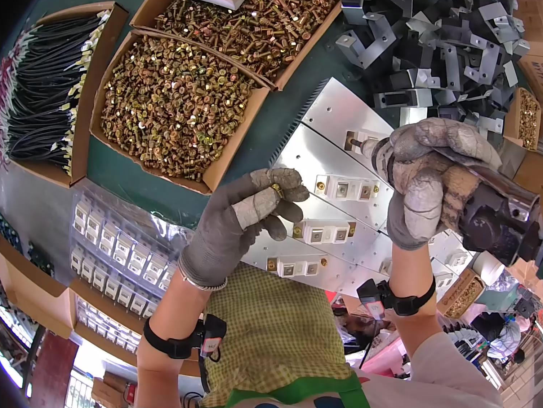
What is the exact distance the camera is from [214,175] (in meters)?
0.257

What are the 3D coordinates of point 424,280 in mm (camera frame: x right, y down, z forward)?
(189, 98, 218)

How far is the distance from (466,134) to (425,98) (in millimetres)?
189

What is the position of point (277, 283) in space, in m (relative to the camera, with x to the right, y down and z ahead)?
(0.011, 0.194, 0.517)

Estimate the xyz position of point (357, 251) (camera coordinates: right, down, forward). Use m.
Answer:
(0.135, 0.076, 0.327)

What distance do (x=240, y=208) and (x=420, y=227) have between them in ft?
0.447

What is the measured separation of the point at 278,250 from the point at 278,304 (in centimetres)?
20.0

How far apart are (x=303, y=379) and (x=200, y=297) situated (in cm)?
14.7

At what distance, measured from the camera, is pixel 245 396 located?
0.172 m

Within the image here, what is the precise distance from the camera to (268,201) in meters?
0.190

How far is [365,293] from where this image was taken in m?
0.268

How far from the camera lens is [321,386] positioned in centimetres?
17.3

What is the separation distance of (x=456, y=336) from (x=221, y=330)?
34.97 inches

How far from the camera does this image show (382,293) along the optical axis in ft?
0.886

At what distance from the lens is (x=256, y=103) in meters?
0.224

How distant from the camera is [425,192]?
9.6cm

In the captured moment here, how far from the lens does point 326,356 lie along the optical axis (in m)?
0.361
